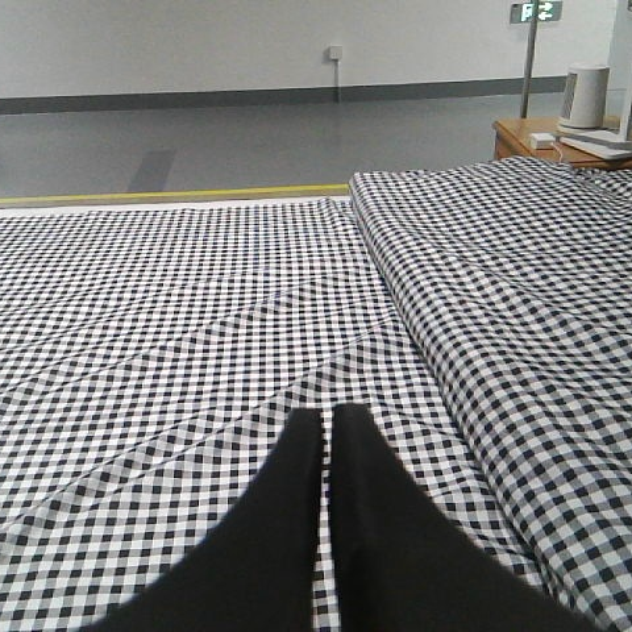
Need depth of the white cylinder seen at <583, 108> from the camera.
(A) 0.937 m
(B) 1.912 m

(B)

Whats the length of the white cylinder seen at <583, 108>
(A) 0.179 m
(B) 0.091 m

(A)

